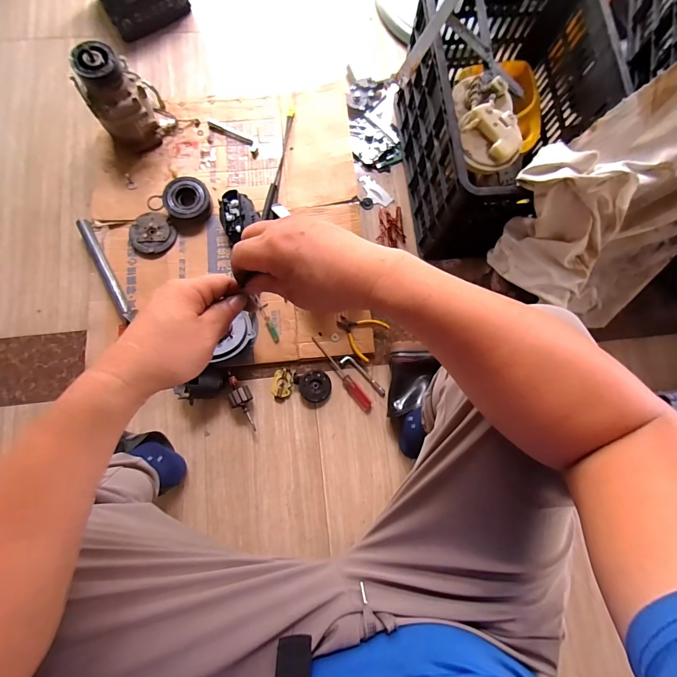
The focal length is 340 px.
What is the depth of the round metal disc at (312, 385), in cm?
75.0
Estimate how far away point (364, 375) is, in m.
0.753
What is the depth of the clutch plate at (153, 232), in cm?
78.8
